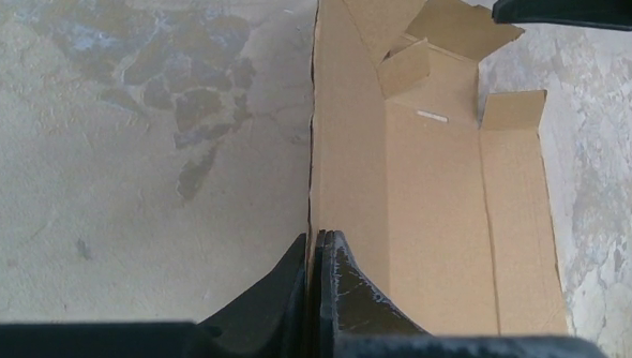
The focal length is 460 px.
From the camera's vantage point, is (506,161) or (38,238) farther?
(506,161)

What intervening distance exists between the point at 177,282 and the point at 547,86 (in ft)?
1.189

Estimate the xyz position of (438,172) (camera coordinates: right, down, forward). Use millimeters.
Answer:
(89, -5, 328)

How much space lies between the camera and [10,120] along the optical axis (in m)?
0.226

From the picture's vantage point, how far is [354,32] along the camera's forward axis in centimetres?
24.1

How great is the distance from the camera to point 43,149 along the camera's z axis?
23.0 cm

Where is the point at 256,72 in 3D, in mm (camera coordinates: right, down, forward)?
(-36, -66, 286)

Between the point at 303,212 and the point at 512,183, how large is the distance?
0.169 meters

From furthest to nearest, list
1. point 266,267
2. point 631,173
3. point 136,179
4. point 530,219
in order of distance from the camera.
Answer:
point 631,173 > point 530,219 > point 266,267 > point 136,179

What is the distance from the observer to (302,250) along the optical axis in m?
0.130

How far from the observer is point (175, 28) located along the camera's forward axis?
26.7cm

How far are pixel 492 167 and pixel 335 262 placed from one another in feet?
0.864

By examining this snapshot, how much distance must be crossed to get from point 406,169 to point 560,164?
0.605 ft

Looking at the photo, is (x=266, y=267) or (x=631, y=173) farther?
(x=631, y=173)

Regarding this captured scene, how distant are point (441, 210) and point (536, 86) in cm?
17.9

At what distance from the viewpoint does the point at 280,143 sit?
0.286 metres

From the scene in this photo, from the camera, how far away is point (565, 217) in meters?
0.399

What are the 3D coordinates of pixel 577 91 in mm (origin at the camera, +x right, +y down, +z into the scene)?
(260, -86, 437)

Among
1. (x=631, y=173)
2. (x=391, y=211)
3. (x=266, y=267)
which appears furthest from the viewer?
(x=631, y=173)

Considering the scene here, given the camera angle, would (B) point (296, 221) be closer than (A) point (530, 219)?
Yes

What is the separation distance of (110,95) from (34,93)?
0.110 ft

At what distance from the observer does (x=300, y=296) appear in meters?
0.099

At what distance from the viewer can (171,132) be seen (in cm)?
25.9
